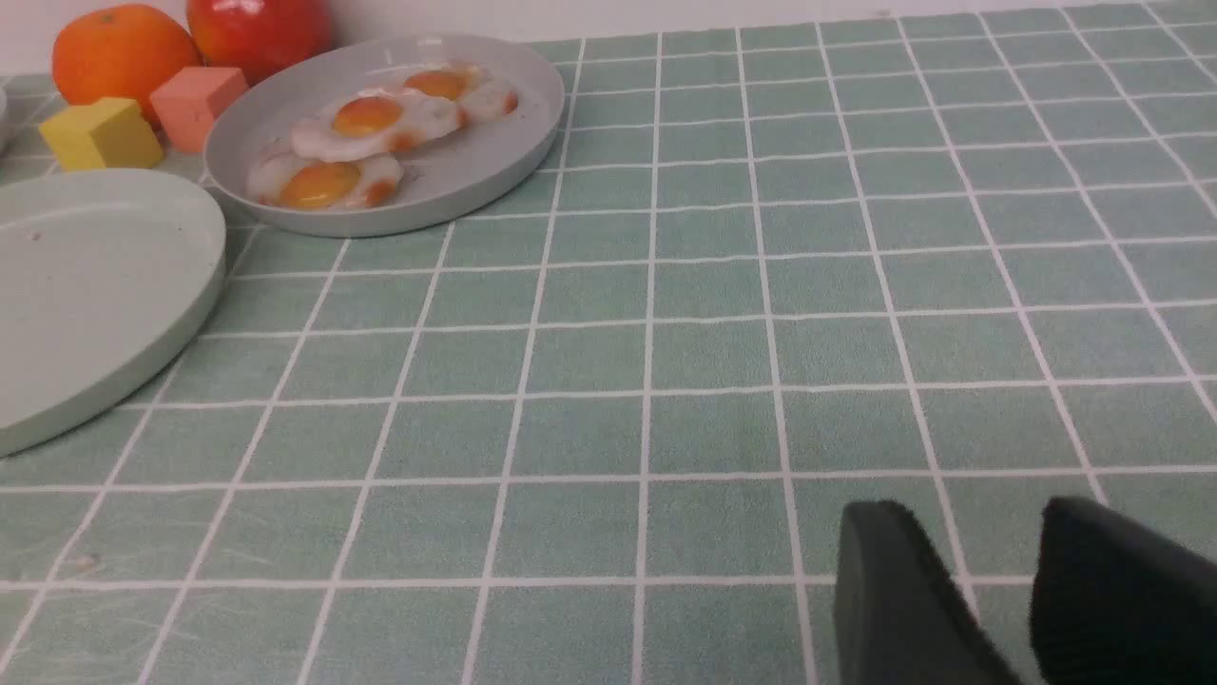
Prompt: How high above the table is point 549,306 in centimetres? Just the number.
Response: 0.0

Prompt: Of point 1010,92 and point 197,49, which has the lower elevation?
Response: point 1010,92

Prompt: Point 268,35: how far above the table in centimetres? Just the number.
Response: 4.8

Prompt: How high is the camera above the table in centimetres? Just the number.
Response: 23.3

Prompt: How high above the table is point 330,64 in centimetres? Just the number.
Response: 2.3

